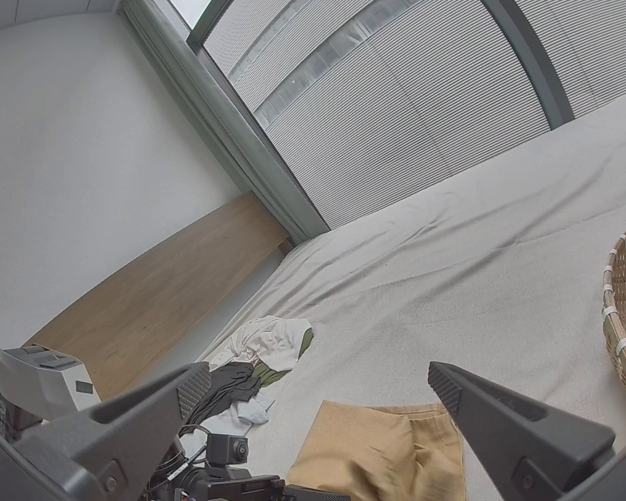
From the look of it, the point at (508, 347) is 9.5 inches from the camera.
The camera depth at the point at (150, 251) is 37.6 inches.
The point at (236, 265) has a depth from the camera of 48.5 inches.
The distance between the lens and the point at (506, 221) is 17.2 inches.
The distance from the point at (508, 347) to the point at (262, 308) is 32.7 inches.
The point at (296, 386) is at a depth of 17.6 inches.
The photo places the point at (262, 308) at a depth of 36.6 inches.
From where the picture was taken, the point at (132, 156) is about 41.7 inches away.
